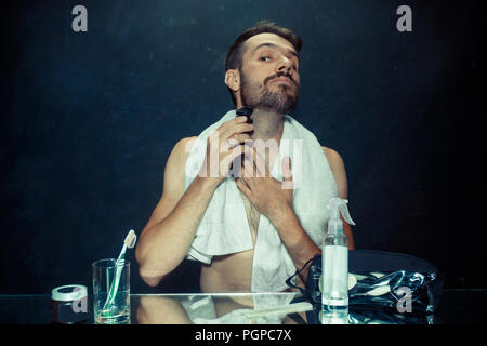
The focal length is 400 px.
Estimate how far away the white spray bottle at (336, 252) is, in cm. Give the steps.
Edge pixels: (341, 198), (332, 324)
Real size across the line of sight ≈ 30.8 cm
Size in pixels = √((341 − 332)² + (324 − 198)²) = 126 px
Depth = focal length × real size / size in pixels = 400 × 30.8 / 126 = 97.8 cm
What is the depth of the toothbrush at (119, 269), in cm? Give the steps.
Edge pixels: (133, 229), (104, 310)
Real size across the line of sight ≈ 21.1 cm
Size in pixels = √((133 − 104)² + (310 − 229)²) = 86 px
Depth = focal length × real size / size in pixels = 400 × 21.1 / 86 = 98.1 cm
